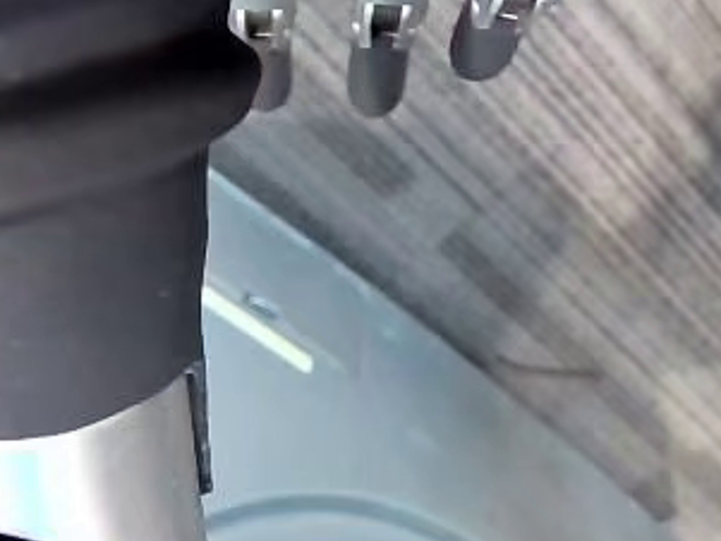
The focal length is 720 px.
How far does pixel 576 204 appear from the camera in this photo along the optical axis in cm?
51.0

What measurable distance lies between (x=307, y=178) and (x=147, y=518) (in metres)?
0.43

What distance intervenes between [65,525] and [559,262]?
49.8cm

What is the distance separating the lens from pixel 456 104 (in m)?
0.47

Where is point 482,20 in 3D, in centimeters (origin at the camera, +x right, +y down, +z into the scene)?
(2.5, -5.1, 15.5)

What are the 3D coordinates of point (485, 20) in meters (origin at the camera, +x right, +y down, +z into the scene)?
(0.025, -0.051, 0.155)

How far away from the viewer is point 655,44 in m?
0.46

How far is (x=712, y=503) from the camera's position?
2.180ft

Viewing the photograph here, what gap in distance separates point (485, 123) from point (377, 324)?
0.497ft

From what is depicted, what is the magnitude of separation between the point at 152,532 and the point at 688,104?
0.48 meters

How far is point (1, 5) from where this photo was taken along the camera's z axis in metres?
0.04

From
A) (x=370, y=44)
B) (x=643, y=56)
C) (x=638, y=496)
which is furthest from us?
(x=638, y=496)

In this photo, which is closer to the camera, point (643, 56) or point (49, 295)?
point (49, 295)

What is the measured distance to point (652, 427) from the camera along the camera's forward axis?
0.62 metres

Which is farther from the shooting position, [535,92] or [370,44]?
[535,92]

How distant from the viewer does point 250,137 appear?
471 millimetres

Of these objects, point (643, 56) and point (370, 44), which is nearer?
point (370, 44)

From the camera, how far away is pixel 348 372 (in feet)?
1.45

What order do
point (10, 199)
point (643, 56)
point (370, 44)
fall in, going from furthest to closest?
point (643, 56) → point (370, 44) → point (10, 199)

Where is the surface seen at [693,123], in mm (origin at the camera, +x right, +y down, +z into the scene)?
(205, -92, 486)

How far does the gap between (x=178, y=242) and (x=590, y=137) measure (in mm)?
465

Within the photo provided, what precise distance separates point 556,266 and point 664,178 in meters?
0.09

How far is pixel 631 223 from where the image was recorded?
0.52 metres
